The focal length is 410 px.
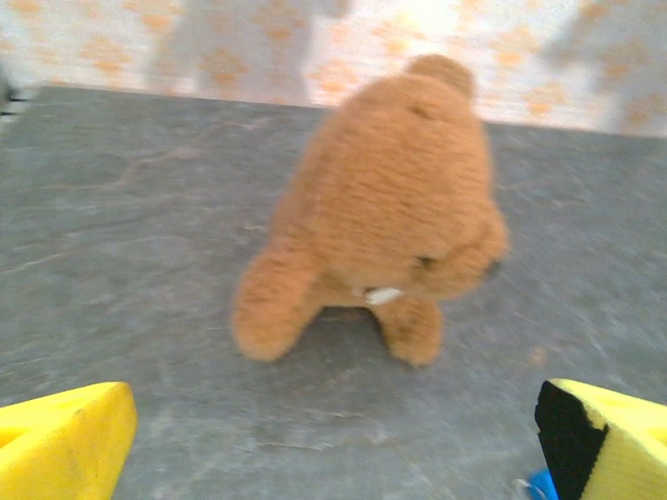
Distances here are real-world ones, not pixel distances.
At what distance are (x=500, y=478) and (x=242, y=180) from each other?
14.09 inches

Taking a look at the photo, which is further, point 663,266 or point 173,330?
point 663,266

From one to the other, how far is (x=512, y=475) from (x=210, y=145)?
433 millimetres

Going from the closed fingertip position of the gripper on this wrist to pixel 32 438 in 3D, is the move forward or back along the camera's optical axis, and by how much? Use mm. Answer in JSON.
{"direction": "back", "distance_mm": 26}

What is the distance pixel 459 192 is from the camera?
0.609 ft

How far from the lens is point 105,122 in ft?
1.588

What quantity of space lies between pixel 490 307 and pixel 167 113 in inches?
17.11

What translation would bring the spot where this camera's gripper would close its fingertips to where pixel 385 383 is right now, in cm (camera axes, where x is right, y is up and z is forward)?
(4.3, -7.0, 22.9)

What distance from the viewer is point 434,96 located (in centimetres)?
18.7

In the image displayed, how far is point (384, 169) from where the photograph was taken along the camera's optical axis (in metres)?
0.176

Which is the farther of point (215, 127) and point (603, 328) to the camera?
point (215, 127)

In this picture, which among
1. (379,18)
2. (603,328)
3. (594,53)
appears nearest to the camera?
(603,328)

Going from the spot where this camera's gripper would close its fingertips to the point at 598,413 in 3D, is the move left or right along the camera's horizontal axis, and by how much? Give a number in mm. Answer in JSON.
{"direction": "right", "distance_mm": 47}

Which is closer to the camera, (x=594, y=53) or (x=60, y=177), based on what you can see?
(x=60, y=177)

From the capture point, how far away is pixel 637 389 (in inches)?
13.42

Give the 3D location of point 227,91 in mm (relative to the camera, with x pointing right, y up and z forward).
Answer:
(-133, 211, 539)

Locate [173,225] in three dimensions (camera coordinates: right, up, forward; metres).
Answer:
(-0.151, 0.025, 0.398)

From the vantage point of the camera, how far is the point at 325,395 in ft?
1.024

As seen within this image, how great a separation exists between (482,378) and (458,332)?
4.2cm

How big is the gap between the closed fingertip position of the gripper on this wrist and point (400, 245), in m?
0.108

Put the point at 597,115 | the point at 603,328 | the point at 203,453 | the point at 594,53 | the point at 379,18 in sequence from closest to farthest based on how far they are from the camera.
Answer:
the point at 203,453 < the point at 603,328 < the point at 379,18 < the point at 594,53 < the point at 597,115

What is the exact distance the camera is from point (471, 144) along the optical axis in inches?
7.43

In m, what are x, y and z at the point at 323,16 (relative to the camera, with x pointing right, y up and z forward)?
(-0.006, 0.270, 0.469)

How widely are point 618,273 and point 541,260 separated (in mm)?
82

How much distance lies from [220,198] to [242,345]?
0.814 ft

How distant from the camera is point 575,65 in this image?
0.513m

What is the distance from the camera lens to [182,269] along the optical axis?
1.209 ft
